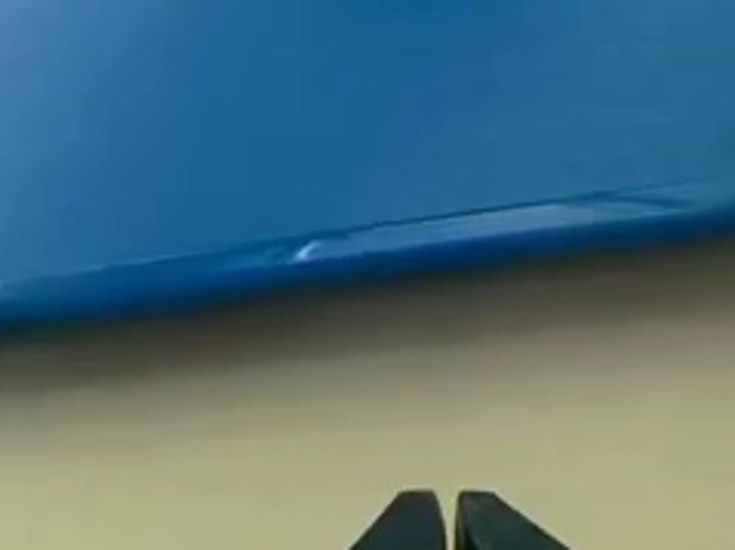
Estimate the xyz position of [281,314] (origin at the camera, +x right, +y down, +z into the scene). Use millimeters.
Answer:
(-19, 9, 218)

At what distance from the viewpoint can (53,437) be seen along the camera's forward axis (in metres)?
0.206

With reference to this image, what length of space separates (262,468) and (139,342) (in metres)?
0.047

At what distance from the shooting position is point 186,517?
18.9 cm

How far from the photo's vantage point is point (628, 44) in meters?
0.257

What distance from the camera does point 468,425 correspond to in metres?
0.192

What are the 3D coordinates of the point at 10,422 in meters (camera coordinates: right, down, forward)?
(-0.077, 0.032, 0.210)

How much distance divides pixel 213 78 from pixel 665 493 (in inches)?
6.58

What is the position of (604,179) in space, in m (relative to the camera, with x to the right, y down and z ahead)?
(0.053, -0.021, 0.226)

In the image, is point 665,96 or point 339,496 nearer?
point 339,496

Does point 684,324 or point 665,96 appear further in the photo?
point 665,96

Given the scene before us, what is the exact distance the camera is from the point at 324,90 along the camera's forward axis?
0.266 metres

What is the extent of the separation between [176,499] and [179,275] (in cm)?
4.5

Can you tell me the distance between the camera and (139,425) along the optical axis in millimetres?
204

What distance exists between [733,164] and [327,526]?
12.0cm

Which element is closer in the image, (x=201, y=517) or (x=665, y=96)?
(x=201, y=517)

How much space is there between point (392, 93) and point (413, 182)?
0.034 m

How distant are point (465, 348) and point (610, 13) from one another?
112 millimetres

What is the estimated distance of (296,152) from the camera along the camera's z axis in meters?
0.251

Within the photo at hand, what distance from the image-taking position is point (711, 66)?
0.805 ft

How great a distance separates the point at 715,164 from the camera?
0.735 ft
